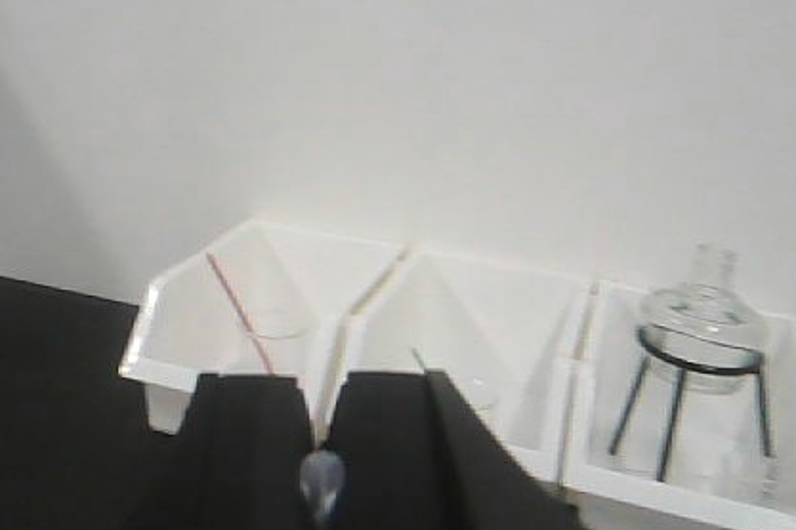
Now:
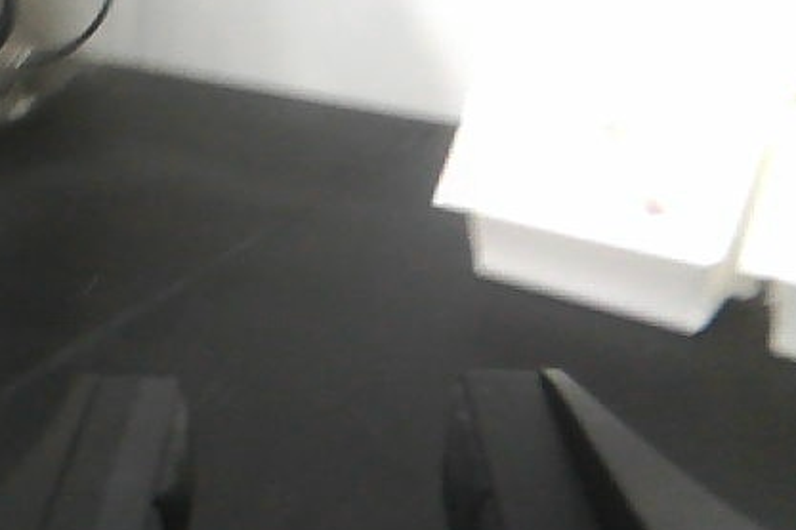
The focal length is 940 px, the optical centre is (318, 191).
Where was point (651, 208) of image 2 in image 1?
hidden
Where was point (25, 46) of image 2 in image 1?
out of view
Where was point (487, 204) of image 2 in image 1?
[162, 377]
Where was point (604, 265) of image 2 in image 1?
hidden
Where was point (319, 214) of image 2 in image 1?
[17, 386]
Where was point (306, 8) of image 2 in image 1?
out of view
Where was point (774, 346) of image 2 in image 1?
hidden
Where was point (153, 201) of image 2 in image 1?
out of view
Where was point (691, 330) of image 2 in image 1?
hidden
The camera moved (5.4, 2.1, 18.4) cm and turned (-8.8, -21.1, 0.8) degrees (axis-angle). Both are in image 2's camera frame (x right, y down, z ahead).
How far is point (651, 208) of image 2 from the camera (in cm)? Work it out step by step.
Match in image 1: hidden, so can't triangulate
Estimated depth ≈ 49.1 cm
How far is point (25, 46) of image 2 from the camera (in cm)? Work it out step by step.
Match in image 1: out of view, so can't triangulate
Estimated depth ≈ 90.3 cm
